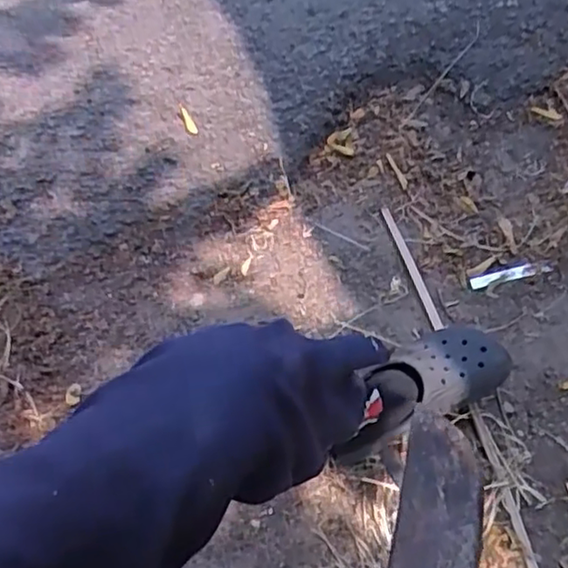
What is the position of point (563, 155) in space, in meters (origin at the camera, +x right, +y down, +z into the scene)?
(0.549, -0.251, 1.291)

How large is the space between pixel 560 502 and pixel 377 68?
0.905m

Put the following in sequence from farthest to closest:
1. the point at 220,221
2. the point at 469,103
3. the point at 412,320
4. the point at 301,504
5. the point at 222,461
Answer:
the point at 469,103 > the point at 220,221 > the point at 412,320 > the point at 301,504 > the point at 222,461

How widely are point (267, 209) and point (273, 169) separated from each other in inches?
3.24

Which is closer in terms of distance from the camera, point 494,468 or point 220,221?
point 494,468

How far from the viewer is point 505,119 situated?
1344mm

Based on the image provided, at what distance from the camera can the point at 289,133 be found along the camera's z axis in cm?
127.4

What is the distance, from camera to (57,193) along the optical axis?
1.183 meters

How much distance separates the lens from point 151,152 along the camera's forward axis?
1237 mm

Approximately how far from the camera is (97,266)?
1.131m

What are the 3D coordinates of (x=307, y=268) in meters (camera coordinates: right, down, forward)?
(0.041, -0.026, 1.144)

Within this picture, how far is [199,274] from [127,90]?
17.89 inches

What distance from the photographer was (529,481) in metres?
0.902

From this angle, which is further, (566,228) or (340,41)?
(340,41)

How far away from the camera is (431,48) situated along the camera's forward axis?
4.656 ft

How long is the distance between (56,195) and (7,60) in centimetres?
42.9

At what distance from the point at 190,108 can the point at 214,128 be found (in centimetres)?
6.3

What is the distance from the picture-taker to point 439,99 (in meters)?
1.371

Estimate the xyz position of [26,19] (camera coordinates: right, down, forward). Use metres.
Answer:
(-0.570, -0.585, 1.489)

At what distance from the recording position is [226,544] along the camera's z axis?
0.851 metres

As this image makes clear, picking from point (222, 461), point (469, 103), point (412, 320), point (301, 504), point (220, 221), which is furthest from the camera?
point (469, 103)

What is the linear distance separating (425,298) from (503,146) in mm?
417

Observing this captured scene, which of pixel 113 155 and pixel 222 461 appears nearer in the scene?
pixel 222 461
